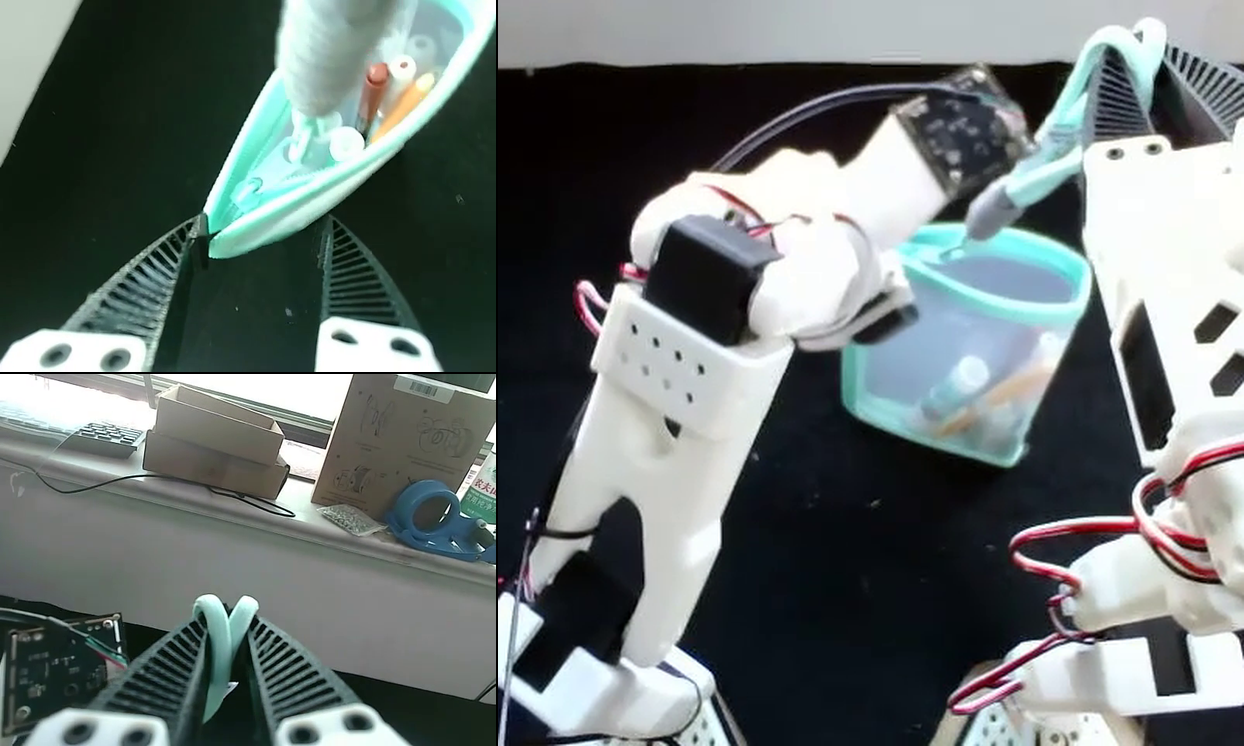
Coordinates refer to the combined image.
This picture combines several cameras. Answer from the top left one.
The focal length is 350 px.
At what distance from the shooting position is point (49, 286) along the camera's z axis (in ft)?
1.112

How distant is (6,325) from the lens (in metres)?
0.317

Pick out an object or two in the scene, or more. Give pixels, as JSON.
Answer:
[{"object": "pens", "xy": [403, 105]}]

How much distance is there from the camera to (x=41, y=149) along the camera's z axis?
0.360 m

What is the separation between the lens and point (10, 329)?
0.319 m

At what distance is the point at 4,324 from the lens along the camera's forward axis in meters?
0.316

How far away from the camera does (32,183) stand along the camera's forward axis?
1.157 ft
